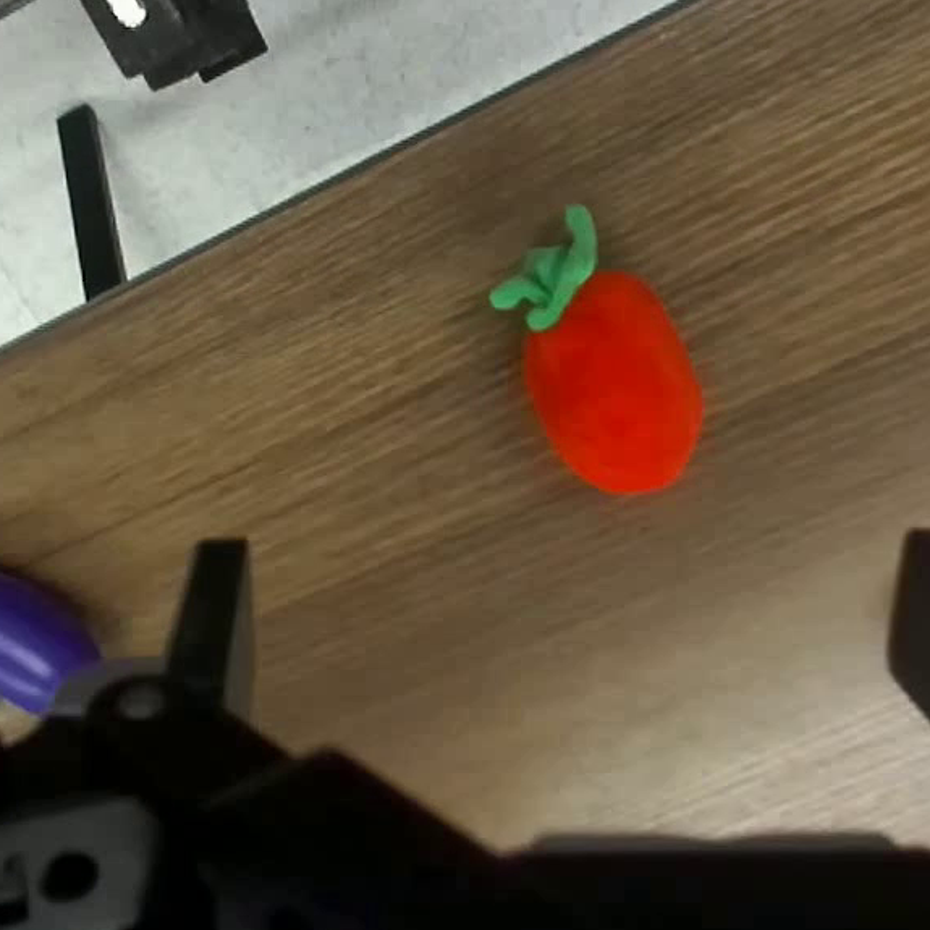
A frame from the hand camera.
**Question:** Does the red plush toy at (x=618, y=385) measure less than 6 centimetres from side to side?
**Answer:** Yep

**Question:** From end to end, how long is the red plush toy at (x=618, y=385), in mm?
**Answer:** Approx. 67 millimetres

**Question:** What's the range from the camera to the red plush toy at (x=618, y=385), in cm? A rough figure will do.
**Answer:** Approx. 29 centimetres

